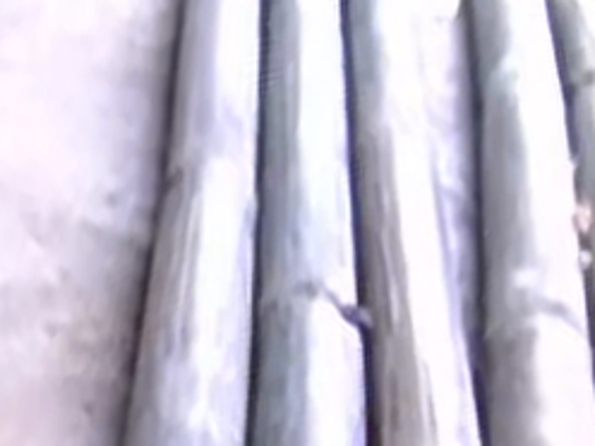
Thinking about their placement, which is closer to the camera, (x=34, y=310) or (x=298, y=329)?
(x=298, y=329)

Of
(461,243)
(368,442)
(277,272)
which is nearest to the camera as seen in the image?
(368,442)

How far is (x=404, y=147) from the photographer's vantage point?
4.426 ft

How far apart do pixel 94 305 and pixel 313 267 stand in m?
0.138

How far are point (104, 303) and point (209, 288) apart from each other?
0.100 meters

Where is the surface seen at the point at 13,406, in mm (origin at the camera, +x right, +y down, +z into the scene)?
(-155, 100, 1034)

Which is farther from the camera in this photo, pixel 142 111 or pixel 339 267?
pixel 142 111

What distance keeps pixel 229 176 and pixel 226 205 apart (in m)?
0.047

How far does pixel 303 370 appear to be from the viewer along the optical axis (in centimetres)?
98.2

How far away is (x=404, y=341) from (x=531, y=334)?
7.9 cm

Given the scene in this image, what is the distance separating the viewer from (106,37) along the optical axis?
1.529m

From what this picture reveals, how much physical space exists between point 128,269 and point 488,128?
362 millimetres

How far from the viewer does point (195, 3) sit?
1.564 meters

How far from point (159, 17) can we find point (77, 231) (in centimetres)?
34.8

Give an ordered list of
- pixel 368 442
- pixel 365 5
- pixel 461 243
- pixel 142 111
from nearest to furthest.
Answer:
1. pixel 368 442
2. pixel 461 243
3. pixel 142 111
4. pixel 365 5

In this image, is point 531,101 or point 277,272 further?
point 531,101

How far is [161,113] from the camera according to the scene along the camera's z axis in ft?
4.455

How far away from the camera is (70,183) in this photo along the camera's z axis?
1321 mm

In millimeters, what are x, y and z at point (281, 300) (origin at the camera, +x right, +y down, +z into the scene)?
(-9, 44, 1070)

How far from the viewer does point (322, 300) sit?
107.3cm

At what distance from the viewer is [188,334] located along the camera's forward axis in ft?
3.276

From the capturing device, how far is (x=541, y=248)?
1200 millimetres

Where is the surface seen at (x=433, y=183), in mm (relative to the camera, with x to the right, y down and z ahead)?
(92, -27, 1302)
